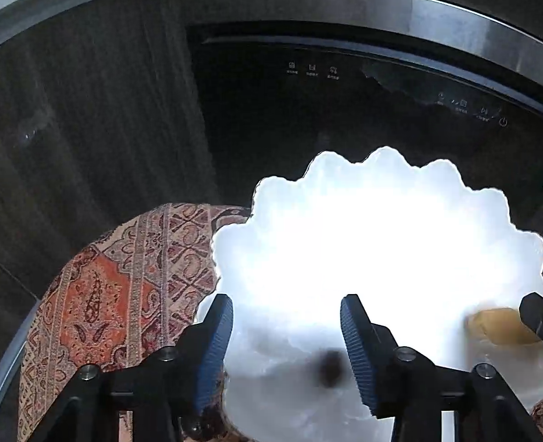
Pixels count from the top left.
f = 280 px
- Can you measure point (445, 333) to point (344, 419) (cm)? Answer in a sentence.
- The Euclidean distance from point (445, 333) to point (344, 419) measures 11.2 cm.
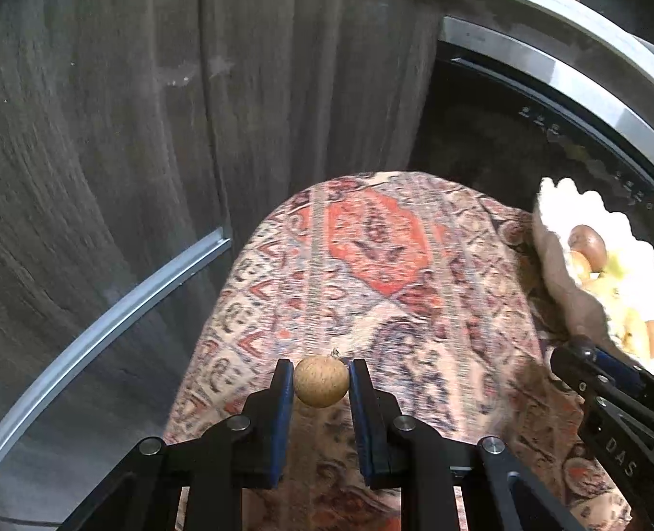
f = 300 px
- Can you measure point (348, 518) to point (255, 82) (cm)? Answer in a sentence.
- The Euclidean distance from point (348, 518) to point (255, 82) measures 34.7 cm.
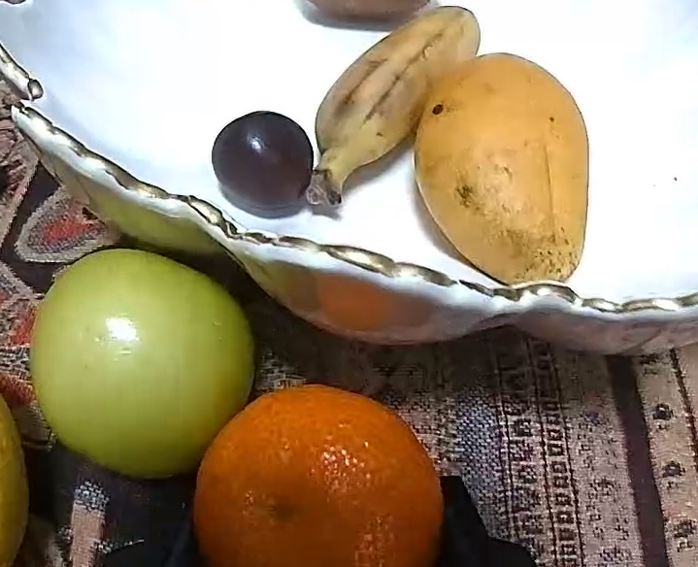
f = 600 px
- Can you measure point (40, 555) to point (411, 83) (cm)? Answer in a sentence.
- The Euclidean distance from point (40, 555) to point (411, 83) measures 15.8 cm.
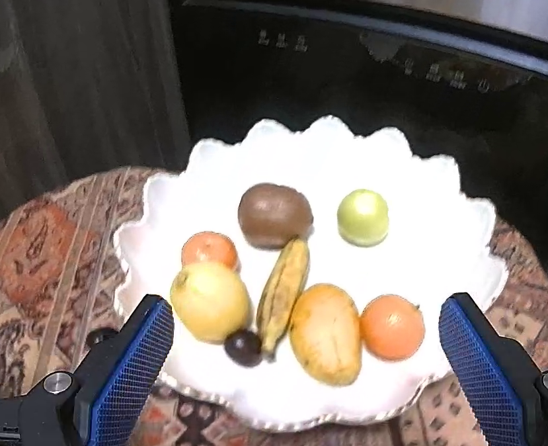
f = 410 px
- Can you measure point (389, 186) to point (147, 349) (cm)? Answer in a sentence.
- The Euclidean distance from point (389, 186) to point (147, 349) measures 30.2 cm.
